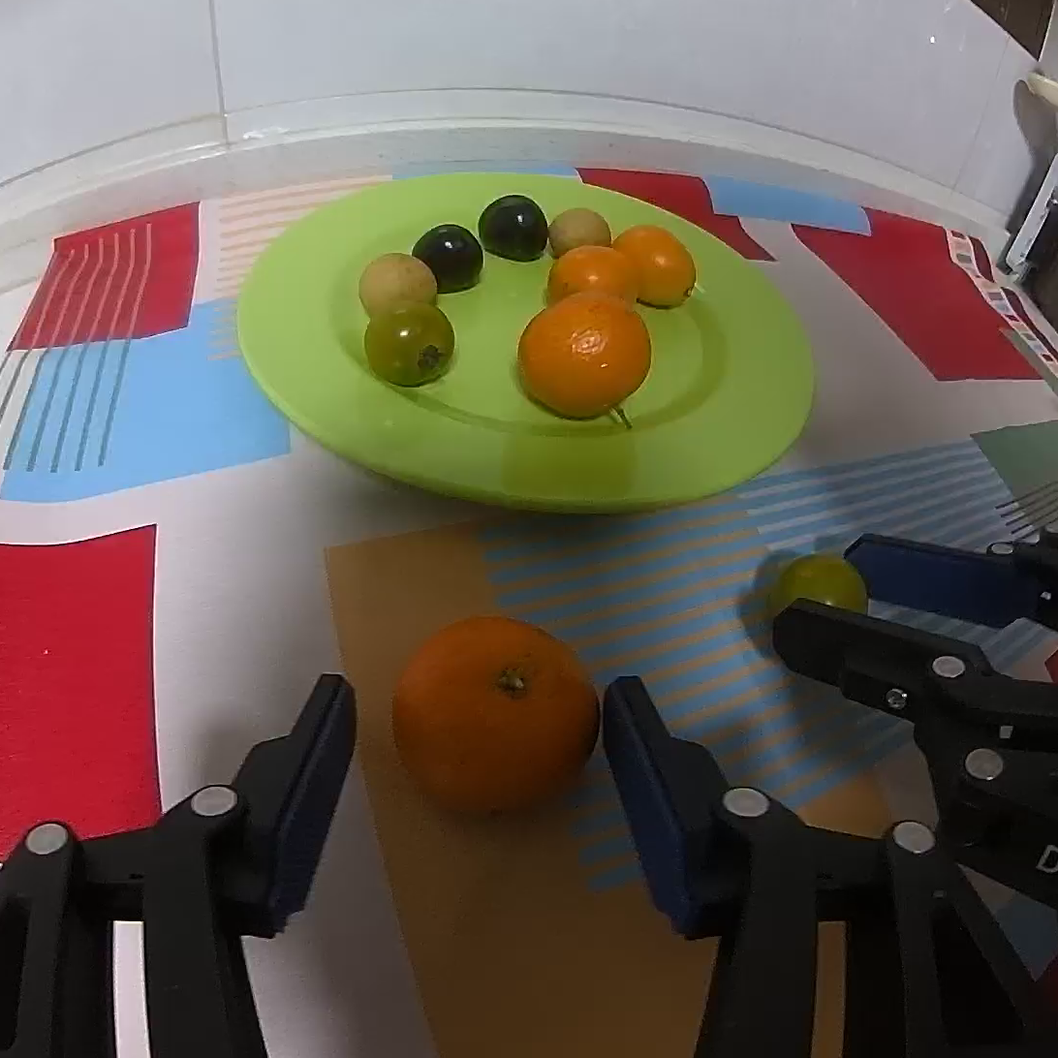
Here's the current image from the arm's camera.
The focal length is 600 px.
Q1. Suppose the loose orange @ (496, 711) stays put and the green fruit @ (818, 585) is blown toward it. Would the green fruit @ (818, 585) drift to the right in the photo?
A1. No.

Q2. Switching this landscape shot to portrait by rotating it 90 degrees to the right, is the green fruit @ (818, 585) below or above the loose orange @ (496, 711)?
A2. Below.

